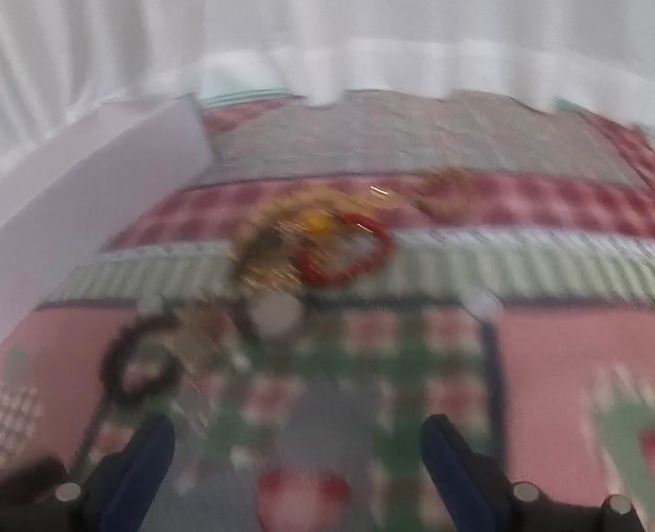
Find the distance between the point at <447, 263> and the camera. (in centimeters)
It's roughly 24.9 centimeters from the lens.
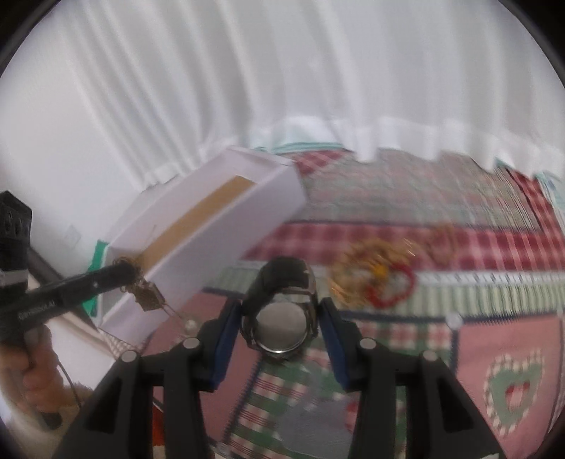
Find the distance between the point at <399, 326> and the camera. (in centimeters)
It's roughly 22.3 centimeters from the lens.
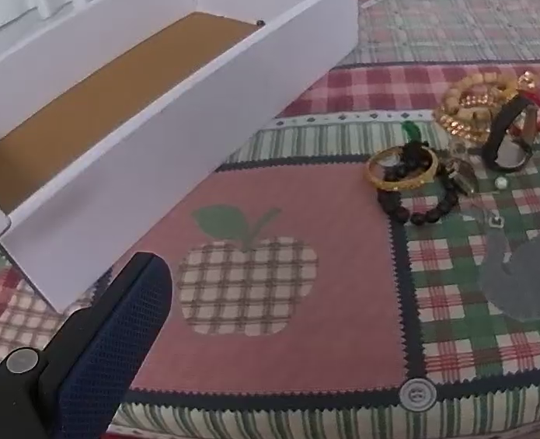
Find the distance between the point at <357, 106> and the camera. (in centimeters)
It's roughly 49.6 centimeters from the lens.
